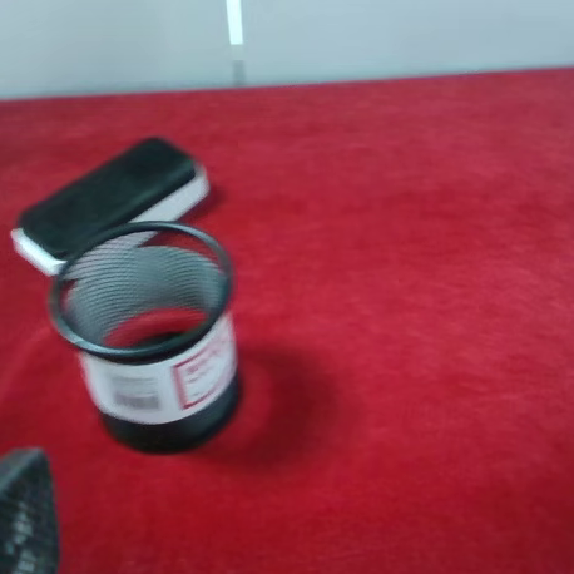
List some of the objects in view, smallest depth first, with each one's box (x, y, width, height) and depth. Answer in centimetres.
- black mesh pen holder: [49, 222, 190, 230], 44.2 cm
- black and white eraser: [11, 138, 198, 138], 52.5 cm

